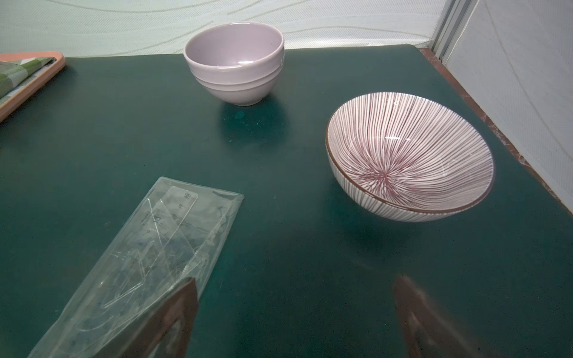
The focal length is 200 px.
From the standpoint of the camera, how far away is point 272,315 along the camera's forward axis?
5.51 inches

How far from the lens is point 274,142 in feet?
0.787

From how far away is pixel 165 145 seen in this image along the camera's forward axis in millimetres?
240

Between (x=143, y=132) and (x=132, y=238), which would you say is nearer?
(x=132, y=238)

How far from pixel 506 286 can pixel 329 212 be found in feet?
0.450

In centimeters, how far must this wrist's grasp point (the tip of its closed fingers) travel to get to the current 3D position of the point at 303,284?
6.2

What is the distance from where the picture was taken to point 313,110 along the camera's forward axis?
27.4 cm

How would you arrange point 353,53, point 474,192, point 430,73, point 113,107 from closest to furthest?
point 474,192 < point 113,107 < point 430,73 < point 353,53

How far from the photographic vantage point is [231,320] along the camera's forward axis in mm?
138

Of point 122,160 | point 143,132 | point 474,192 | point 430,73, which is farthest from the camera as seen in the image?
point 430,73

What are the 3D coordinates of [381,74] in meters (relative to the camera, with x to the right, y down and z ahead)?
(0.144, -0.152, 0.328)

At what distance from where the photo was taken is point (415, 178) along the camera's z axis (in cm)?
19.1

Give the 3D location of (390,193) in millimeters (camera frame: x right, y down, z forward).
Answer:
(91, 16, 187)

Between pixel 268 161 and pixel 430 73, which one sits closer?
pixel 268 161

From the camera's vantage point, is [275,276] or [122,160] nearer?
[275,276]

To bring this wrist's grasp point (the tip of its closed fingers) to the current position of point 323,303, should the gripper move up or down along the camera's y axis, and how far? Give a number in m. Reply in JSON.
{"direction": "down", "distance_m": 0.035}

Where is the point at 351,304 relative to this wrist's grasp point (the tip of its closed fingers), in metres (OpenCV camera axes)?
(0.041, 0.036, 0.048)

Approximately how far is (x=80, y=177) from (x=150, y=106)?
12.3 cm

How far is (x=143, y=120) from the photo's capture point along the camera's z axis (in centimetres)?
26.6

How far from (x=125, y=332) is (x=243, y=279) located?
96mm

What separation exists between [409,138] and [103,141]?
1.140ft

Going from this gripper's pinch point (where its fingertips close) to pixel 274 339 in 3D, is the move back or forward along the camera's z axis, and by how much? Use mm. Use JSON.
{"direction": "forward", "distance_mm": 37}

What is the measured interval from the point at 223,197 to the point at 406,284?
161 mm

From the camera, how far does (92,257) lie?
0.164 m

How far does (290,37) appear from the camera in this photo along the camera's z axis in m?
0.381

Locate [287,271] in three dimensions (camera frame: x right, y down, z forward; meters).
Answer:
(-0.004, 0.070, 0.156)

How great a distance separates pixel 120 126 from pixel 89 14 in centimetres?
27.0
